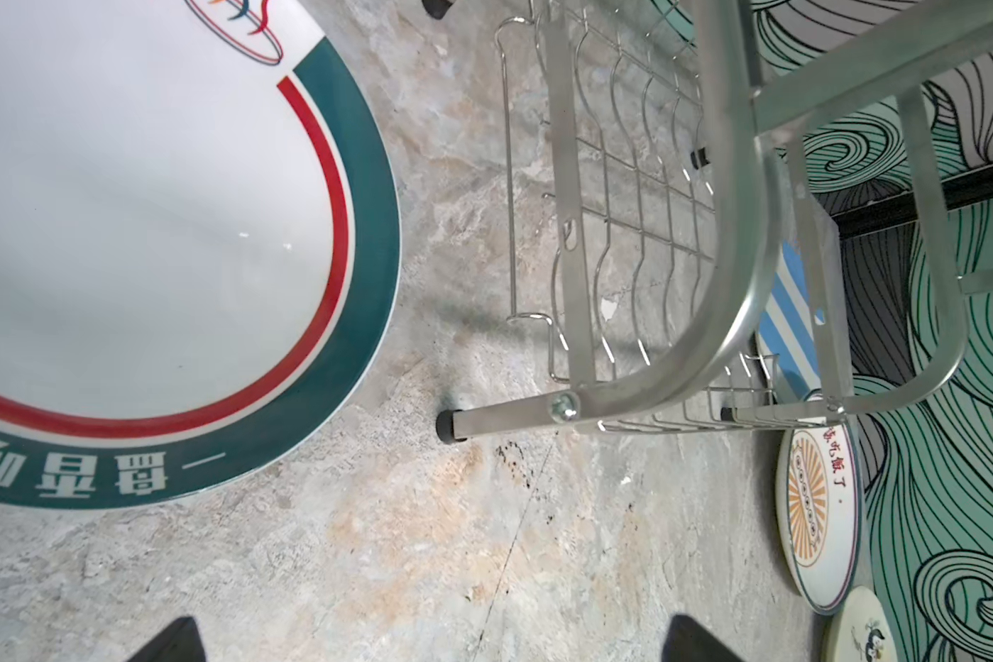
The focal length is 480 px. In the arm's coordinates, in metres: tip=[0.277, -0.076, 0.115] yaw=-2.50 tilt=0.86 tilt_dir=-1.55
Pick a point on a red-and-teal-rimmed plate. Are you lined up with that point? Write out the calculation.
Red-and-teal-rimmed plate: at (80, 213)
Going straight down, the gripper lands at: (265, 555)
Offset right in the picture ≈ -0.070 m
Offset up in the picture ≈ 0.110 m
Picture right, in the arm's axes = (cos(yaw), sin(yaw)) = (cos(-2.50), sin(-2.50)) = (-0.801, -0.598)
Picture up, in the arm's axes = (-sin(yaw), cos(yaw)) = (0.598, -0.801)
Move = offset right · picture right + offset up · picture up = -0.070 · (-0.801, -0.598) + 0.110 · (0.598, -0.801) = (0.122, -0.046) m
Goal = tip + move = (0.277, -0.076) + (0.122, -0.046) = (0.399, -0.122) m
Length of the move = √(0.122² + (-0.046)²) = 0.130 m
Lined up (within 0.02 m)? 0.130 ≥ 0.02, so no
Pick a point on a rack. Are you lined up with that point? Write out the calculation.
Rack: at (657, 196)
Going straight down, the gripper lands at: (265, 555)
Offset right in the picture ≈ 0.309 m
Offset up in the picture ≈ 0.238 m
Picture right, in the arm's axes = (cos(yaw), sin(yaw)) = (cos(-2.50), sin(-2.50)) = (-0.801, -0.598)
Picture up, in the arm's axes = (-sin(yaw), cos(yaw)) = (0.598, -0.801)
Move = offset right · picture right + offset up · picture up = 0.309 · (-0.801, -0.598) + 0.238 · (0.598, -0.801) = (-0.105, -0.375) m
Goal = tip + move = (0.277, -0.076) + (-0.105, -0.375) = (0.172, -0.451) m
Length of the move = √((-0.105)² + (-0.375)²) = 0.389 m
Lined up (within 0.02 m)? 0.389 ≥ 0.02, so no
